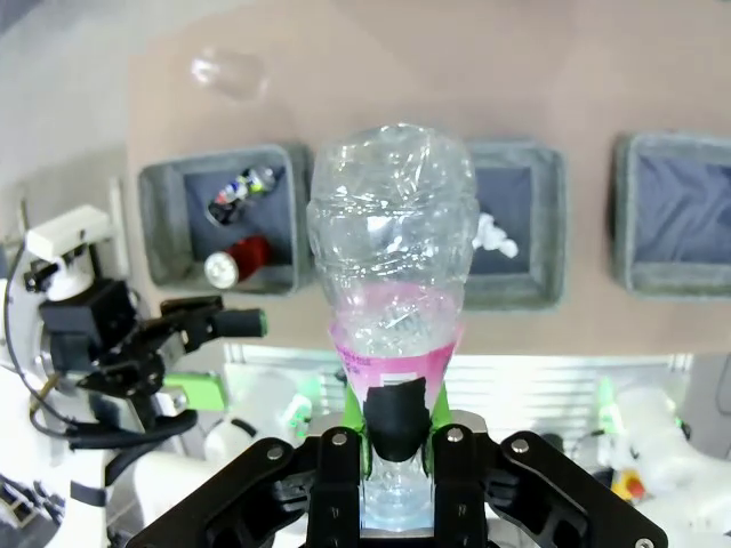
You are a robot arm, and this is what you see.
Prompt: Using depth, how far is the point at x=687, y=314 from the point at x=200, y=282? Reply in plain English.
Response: Estimated: 83.6 cm.

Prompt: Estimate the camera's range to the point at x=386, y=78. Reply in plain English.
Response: Maybe 55.8 cm.

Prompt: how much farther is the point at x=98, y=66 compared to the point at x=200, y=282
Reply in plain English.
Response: Depth difference is 87.4 cm.

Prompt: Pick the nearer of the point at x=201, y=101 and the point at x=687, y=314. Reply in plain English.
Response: The closer one is the point at x=687, y=314.

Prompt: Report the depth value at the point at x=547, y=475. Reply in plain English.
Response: It's about 8.6 cm away.

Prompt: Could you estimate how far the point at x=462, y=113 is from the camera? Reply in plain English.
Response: 54.9 cm, roughly.

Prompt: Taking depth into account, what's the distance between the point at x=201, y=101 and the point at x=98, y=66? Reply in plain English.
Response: ~159.7 cm

